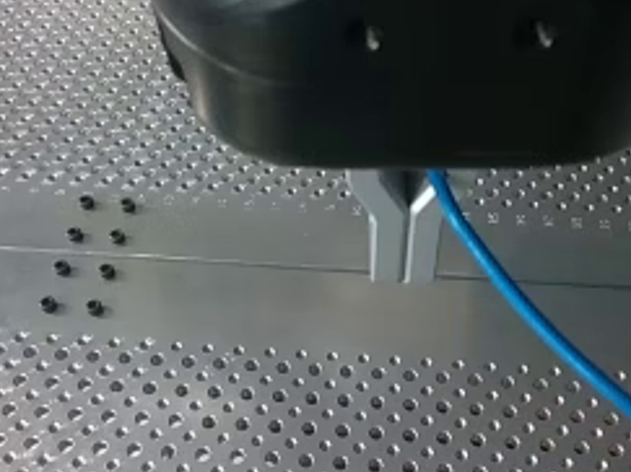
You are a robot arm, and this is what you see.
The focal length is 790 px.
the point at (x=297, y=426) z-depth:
47.0 cm
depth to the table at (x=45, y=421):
47.5 cm
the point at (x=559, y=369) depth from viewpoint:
49.2 cm
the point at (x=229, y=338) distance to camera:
51.0 cm
